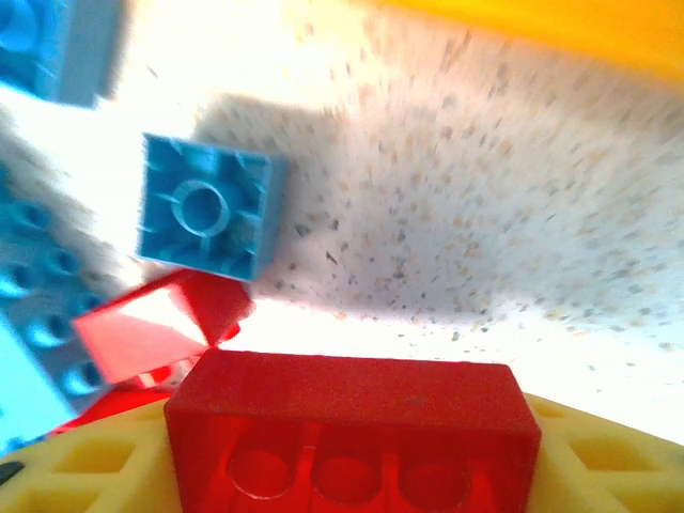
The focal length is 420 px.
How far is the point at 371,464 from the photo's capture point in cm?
6.8

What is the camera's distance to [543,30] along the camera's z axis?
0.345 ft

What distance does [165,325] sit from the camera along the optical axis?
102 mm

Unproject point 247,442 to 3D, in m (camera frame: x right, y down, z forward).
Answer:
(-0.016, 0.030, 0.069)

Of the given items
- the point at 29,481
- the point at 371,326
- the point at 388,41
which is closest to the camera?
the point at 29,481

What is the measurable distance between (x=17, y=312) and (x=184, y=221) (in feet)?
0.172

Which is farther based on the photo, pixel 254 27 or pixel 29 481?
pixel 254 27

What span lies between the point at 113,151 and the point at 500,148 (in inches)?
4.43

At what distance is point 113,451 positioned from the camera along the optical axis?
0.228ft

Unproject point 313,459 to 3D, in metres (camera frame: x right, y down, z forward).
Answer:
(-0.005, 0.033, 0.068)

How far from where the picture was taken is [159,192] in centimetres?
10.4

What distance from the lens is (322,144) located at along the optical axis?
0.119 meters

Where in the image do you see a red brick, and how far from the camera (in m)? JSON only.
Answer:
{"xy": [353, 428], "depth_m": 0.066}

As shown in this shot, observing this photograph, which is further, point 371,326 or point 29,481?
point 371,326

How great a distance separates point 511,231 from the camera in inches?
4.72

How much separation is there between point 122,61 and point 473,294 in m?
0.122

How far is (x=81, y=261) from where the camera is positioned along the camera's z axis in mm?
134

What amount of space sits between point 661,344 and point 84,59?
178 mm
